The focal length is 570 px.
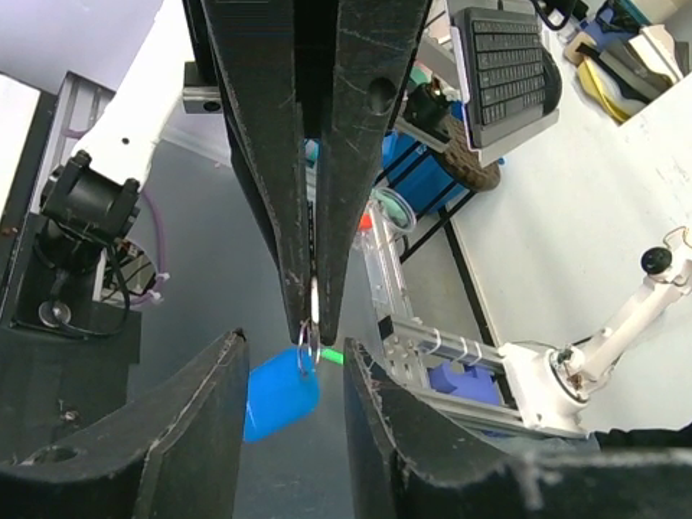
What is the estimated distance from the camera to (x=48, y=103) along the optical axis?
70.5 centimetres

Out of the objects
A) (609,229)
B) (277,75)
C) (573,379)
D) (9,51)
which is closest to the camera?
(277,75)

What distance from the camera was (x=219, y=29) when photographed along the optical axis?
0.133 meters

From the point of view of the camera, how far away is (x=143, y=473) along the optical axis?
6.3cm

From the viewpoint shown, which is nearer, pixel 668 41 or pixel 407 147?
pixel 407 147

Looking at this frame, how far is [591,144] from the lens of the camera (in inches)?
99.03

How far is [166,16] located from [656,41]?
2658 millimetres

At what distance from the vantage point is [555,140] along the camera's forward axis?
2.652 metres

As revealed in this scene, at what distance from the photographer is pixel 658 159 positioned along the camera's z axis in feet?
7.521

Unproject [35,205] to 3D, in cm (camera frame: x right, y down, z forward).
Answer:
(-34.3, -6.0, 60.5)

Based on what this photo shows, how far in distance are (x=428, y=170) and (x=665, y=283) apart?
136.1cm

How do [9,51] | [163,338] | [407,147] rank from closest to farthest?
1. [163,338]
2. [9,51]
3. [407,147]

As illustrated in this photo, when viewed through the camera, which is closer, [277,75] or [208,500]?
[208,500]

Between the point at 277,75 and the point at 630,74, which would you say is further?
the point at 630,74

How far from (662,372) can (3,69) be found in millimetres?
2182

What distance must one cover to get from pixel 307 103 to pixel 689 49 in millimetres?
2954

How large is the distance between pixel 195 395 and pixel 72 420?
1.547 ft

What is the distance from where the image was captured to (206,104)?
199 mm

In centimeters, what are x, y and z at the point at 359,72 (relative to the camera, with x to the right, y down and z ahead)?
(0.3, -4.7, 14.5)

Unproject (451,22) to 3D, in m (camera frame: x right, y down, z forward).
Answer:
(0.110, -0.248, 0.608)

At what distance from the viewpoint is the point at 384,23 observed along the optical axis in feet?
0.449

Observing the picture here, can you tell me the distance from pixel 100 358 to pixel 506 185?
2506 mm

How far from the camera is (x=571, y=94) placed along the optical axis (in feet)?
8.719
